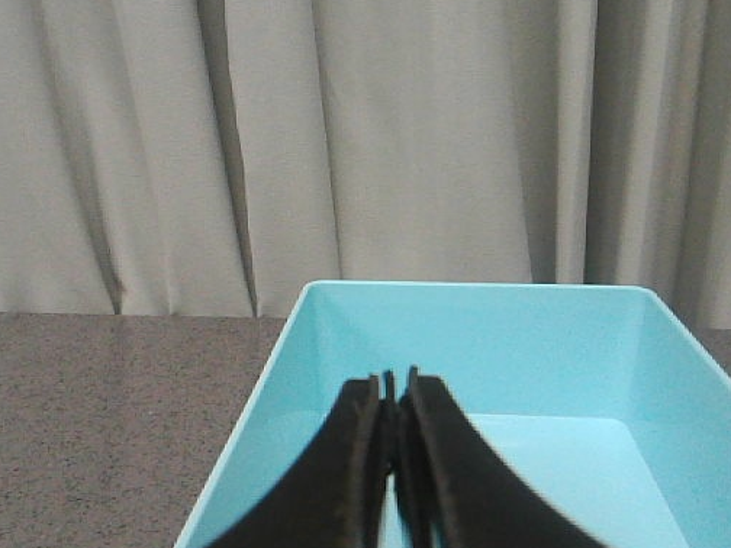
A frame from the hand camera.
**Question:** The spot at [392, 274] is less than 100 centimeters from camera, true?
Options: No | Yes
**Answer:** Yes

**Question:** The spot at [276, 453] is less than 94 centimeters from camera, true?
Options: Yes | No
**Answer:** Yes

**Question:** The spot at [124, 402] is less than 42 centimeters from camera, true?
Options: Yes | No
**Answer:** No

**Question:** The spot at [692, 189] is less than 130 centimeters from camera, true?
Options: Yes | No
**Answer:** Yes

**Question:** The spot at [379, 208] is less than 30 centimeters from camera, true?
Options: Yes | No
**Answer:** No

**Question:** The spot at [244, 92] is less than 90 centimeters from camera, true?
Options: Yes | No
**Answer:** Yes

